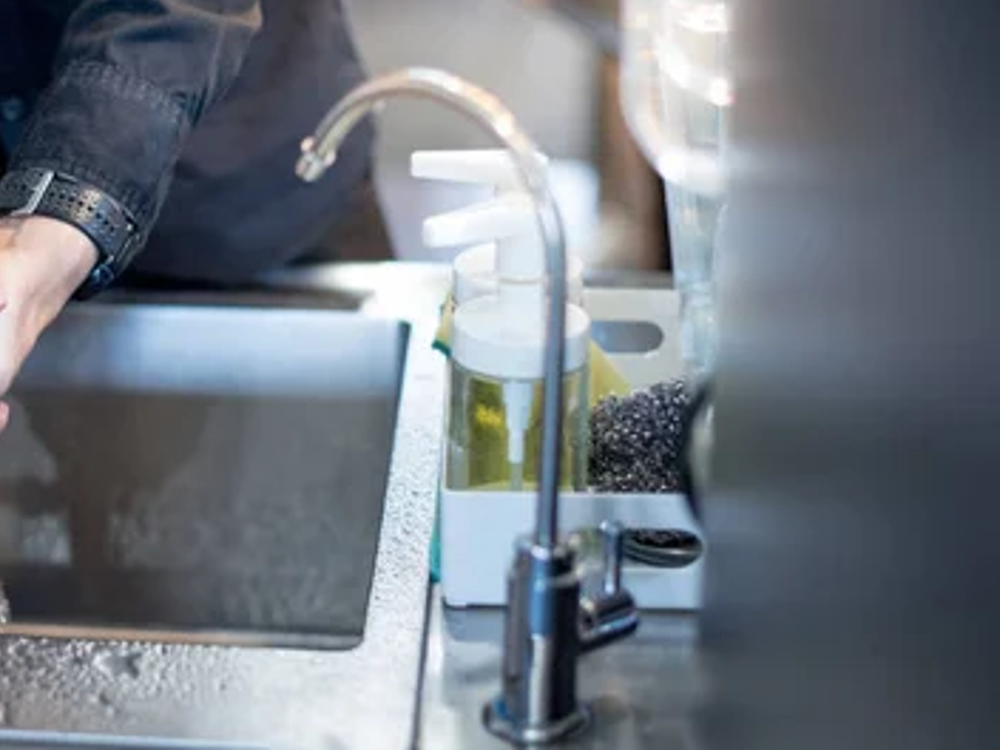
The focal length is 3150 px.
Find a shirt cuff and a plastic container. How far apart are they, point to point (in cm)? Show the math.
Shirt cuff: at (109, 134), depth ≈ 180.7 cm
Plastic container: at (504, 336), depth ≈ 156.1 cm
Gap across the image ≈ 22.8 cm
Depth gap = 180.7 − 156.1 = 24.6 cm
Total distance = √(gap across the image² + depth gap²) = √(22.8² + 24.6²) = 33.5 cm
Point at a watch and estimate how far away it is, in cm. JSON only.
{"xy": [75, 214], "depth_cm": 179.0}
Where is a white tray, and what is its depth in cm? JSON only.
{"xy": [512, 512], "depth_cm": 156.8}
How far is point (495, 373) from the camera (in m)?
1.56
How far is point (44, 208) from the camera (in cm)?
178.9
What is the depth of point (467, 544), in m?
1.58
